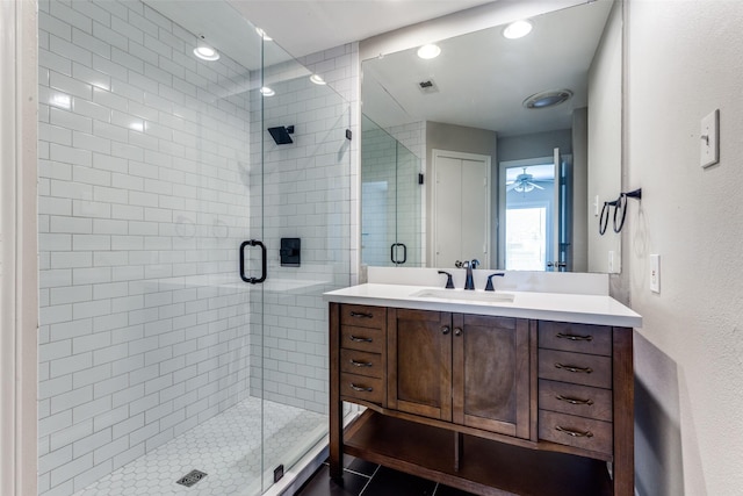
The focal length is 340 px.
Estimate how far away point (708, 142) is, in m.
0.84
